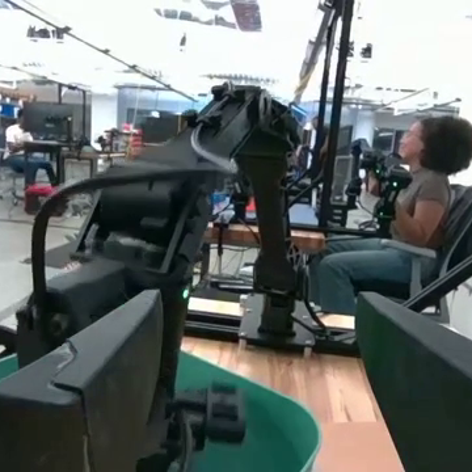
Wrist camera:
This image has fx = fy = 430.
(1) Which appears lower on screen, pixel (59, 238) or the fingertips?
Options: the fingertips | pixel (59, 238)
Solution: the fingertips
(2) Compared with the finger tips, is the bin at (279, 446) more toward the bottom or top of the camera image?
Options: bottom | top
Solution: bottom
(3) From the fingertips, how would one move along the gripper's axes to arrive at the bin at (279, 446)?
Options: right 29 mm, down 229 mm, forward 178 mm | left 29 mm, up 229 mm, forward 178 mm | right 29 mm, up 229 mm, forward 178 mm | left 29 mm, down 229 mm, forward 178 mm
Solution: right 29 mm, down 229 mm, forward 178 mm
